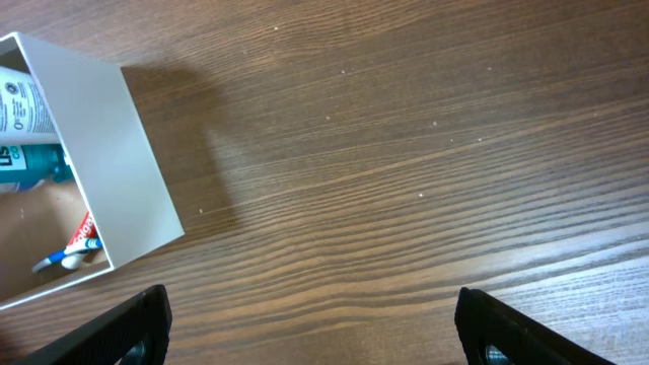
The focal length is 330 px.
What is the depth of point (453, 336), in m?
0.324
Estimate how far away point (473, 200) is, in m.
0.309
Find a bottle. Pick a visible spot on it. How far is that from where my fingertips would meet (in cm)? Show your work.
Where the fingertips would meet: pixel (320, 302), depth ≈ 9.5 cm
Bottle: pixel (25, 122), depth ≈ 23.5 cm
Forward = object depth - fingertip depth = 23.5 - 9.5 = 14.0 cm
Right of the fingertips ≈ -21.3 cm
Down from the fingertips ≈ -7.8 cm
Total distance = √(forward² + right² + down²) = √(14.0² + (-21.3)² + (-7.8)²) = 26.7 cm
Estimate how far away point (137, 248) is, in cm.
27.0
